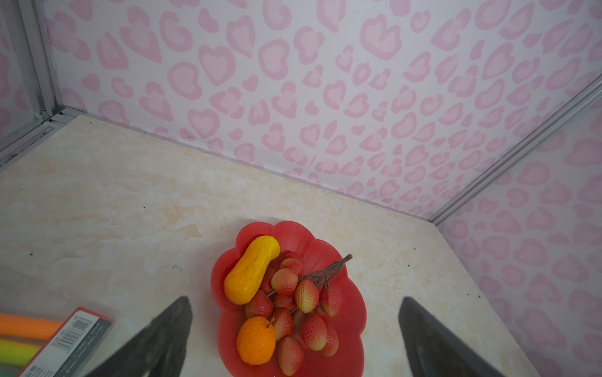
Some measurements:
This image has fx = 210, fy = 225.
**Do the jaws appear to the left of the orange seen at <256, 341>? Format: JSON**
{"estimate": false}

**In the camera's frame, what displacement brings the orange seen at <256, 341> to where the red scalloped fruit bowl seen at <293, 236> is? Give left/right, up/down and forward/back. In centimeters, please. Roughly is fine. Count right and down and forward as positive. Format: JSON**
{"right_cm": 5, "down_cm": -8, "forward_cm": 16}

